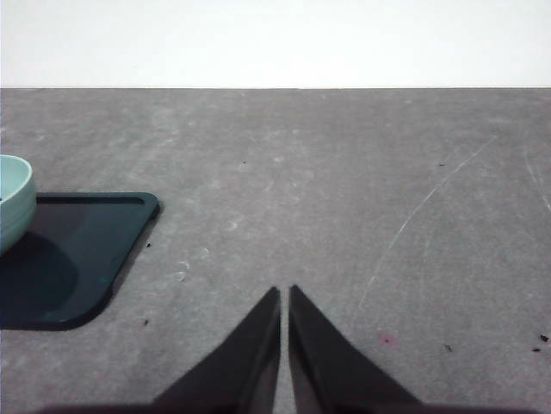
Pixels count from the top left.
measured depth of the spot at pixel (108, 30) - 66 centimetres
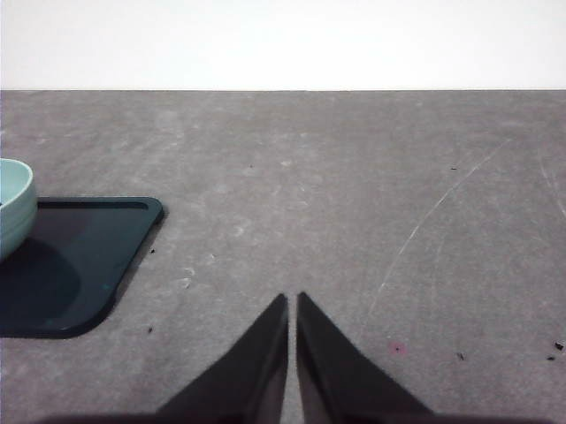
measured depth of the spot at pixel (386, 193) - 40 centimetres
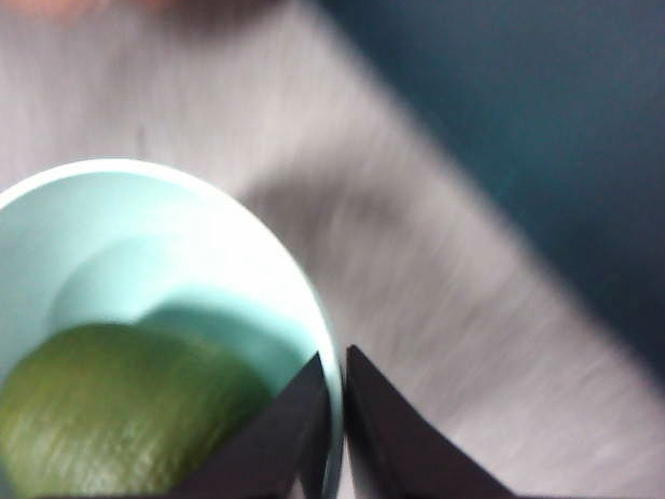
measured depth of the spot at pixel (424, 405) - 19 centimetres
